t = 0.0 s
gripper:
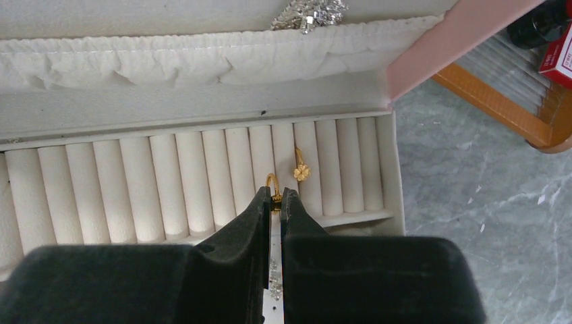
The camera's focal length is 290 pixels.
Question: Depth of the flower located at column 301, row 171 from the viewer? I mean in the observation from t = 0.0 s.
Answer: 17.2 cm

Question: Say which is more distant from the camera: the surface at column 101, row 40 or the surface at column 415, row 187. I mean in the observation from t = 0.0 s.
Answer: the surface at column 415, row 187

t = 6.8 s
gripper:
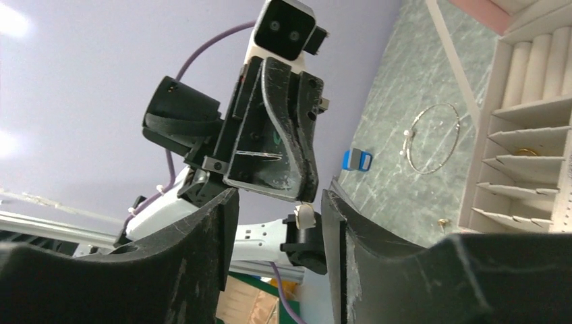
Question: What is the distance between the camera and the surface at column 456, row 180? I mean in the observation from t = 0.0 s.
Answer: 27.8 cm

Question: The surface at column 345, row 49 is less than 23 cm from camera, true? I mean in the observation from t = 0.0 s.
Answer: yes

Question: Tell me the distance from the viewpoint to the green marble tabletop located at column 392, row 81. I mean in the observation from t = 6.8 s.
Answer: 60.7 cm

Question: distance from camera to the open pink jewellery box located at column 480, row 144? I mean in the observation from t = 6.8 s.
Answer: 23.7 cm

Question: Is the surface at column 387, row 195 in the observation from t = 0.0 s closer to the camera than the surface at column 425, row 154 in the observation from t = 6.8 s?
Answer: yes

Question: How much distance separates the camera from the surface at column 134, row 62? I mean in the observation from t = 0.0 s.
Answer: 10.7 cm

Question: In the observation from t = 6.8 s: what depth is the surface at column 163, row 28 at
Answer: 66.5 cm

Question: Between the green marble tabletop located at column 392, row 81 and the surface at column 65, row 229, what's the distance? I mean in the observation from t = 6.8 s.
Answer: 87.6 cm

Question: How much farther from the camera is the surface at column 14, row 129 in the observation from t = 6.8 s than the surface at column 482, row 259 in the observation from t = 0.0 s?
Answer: 41.2 cm

